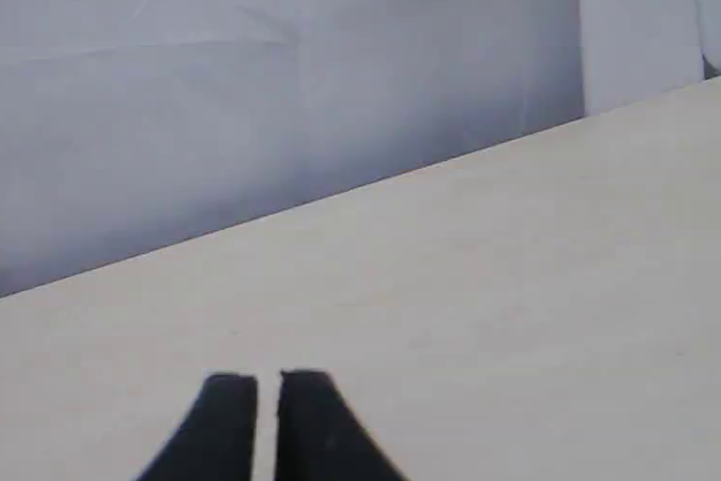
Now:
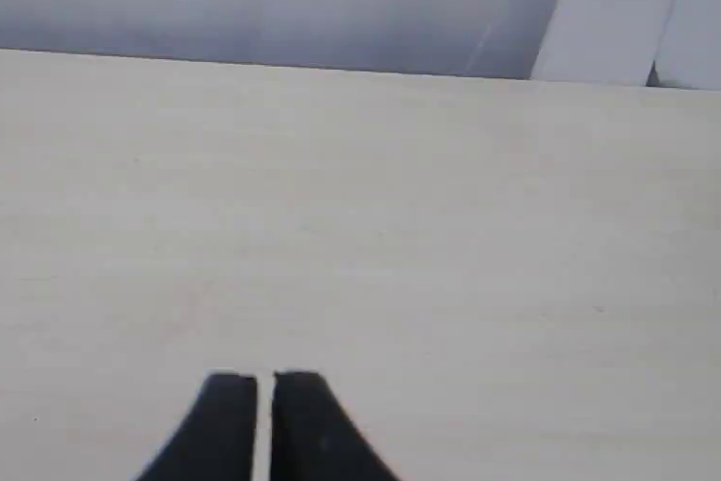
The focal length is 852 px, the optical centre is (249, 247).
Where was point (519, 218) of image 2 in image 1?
[621, 260]
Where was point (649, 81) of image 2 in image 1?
[706, 74]
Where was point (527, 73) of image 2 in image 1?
[581, 112]
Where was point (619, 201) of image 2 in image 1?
[718, 207]
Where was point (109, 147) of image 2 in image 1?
[207, 329]
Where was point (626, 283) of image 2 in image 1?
out of view
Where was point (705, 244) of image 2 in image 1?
out of view
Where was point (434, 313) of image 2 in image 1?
[567, 390]
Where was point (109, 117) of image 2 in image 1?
[199, 300]
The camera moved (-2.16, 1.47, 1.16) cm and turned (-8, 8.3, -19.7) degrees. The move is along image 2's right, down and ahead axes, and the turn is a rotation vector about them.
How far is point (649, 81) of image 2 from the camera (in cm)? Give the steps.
In image 1: (706, 74)
Lens distortion: small
With the camera's turn undone = (706, 74) rotated by (8, -8.3, 19.7) degrees = (617, 104)
Disparity in x = 617 - 649 = -32 px
Pixels from centre = 617 - 249 = 368 px
Depth = (focal length * move right - pixels from centre * move ahead) / disparity = (852 * (-2.16) - 368 * 1.16) / (-32) = (-1840.32 - 426.88) / (-32) = -2267.2 / (-32) = 70.8 cm
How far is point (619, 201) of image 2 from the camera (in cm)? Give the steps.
In image 1: (718, 207)
Lens distortion: small
With the camera's turn undone = (718, 207) rotated by (8, -8.3, 19.7) degrees = (578, 227)
Disparity in x = 578 - 619 = -41 px
Pixels from centre = 578 - 249 = 329 px
Depth = (focal length * move right - pixels from centre * move ahead) / disparity = (852 * (-2.16) - 329 * 1.16) / (-41) = (-1840.32 - 381.64) / (-41) = -2221.96 / (-41) = 54.2 cm
